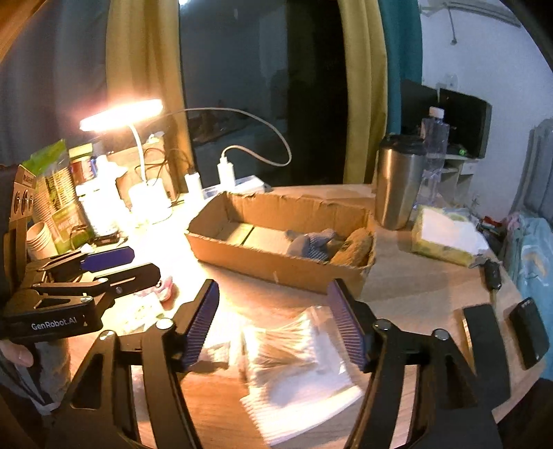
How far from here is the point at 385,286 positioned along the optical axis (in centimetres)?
26.1

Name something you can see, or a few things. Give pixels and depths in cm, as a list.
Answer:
- grey dotted glove (312,243): 28.5 cm
- lit desk lamp (121,115): 25.2 cm
- steel tumbler (397,180): 30.4 cm
- shallow cardboard box (272,266): 25.7 cm

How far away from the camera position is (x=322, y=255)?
11.20 inches

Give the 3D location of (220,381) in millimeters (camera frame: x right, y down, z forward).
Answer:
(-56, 165, 177)

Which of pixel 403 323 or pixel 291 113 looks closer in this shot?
pixel 403 323

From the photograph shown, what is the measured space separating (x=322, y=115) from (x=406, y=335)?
101.0cm

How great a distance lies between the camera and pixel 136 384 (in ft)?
0.459

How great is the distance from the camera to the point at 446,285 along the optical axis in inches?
9.25

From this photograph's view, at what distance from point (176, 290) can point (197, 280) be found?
0.118 ft

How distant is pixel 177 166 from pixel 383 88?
889 millimetres

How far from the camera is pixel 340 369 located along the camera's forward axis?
6.68 inches

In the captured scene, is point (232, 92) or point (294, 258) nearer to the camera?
point (294, 258)

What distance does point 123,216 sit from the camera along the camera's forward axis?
1.251 ft

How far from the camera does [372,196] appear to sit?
473 mm

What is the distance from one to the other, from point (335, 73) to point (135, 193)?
3.147 feet

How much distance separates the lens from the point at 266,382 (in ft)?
0.547

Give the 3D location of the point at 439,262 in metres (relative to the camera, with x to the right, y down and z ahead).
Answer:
(0.280, 0.061, 0.275)

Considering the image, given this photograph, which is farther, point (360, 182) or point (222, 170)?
point (360, 182)
